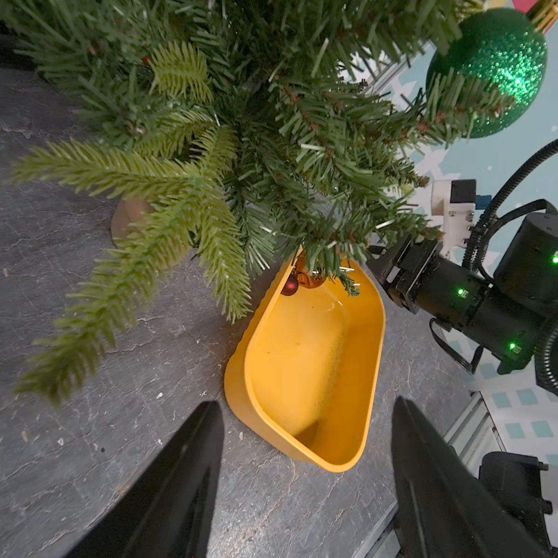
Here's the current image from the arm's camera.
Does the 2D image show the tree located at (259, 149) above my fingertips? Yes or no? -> Yes.
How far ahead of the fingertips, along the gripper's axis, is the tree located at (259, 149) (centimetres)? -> 11.9 centimetres along the approach axis.
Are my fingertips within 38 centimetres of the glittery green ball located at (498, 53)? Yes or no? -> yes
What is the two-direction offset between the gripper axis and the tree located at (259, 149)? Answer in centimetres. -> You'd move 2.3 centimetres left and 6.6 centimetres up.
